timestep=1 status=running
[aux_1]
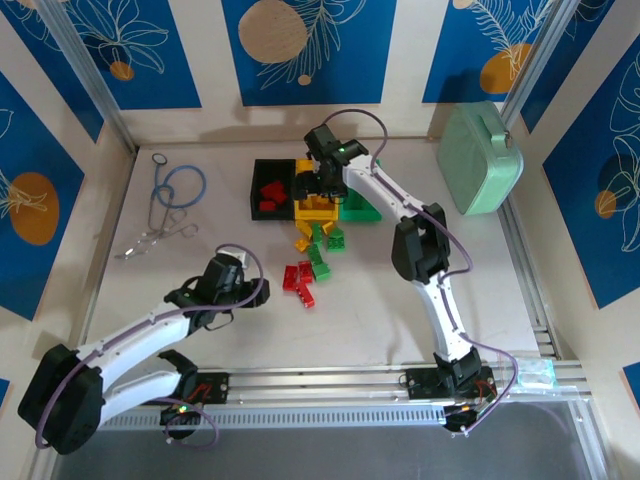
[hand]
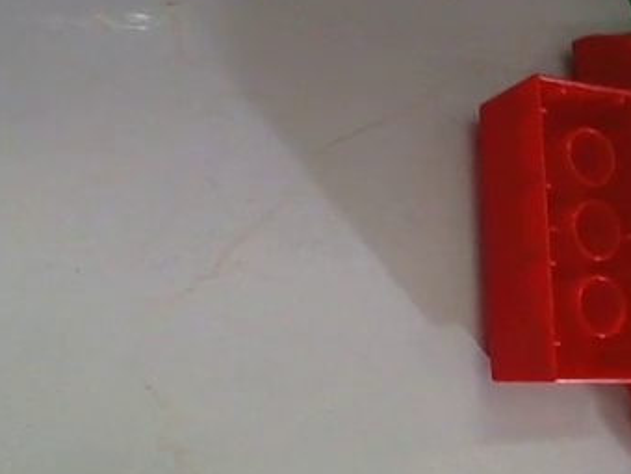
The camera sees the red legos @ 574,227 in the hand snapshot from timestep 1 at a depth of 15.8 cm.
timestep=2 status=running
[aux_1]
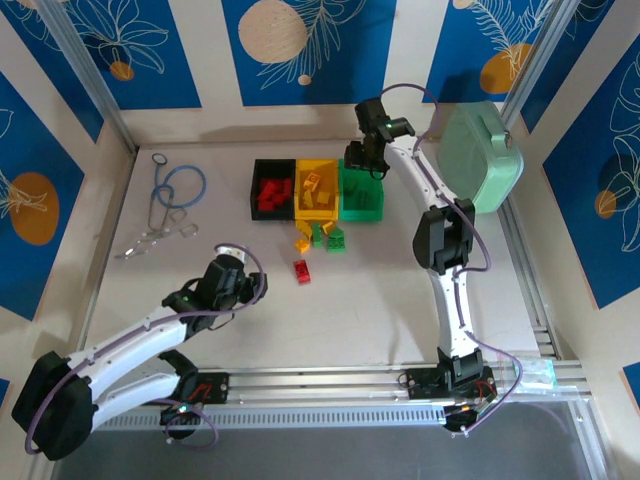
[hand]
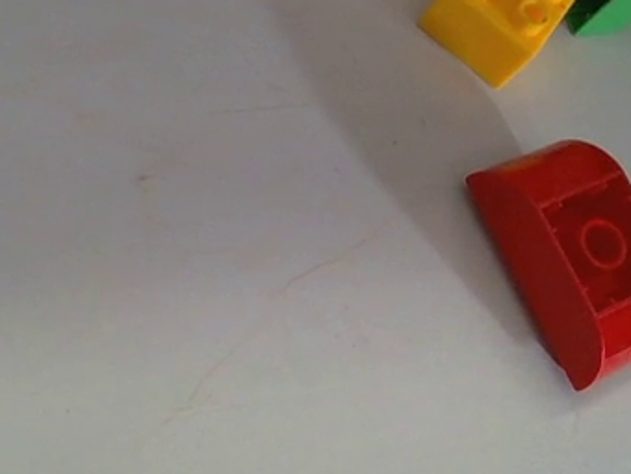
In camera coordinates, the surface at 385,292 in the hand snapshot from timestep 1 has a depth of 16.0 cm.
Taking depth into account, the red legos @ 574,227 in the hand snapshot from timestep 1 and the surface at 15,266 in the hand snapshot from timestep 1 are 11.2 cm apart.
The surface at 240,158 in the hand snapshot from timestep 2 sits 19.1 cm from the camera.
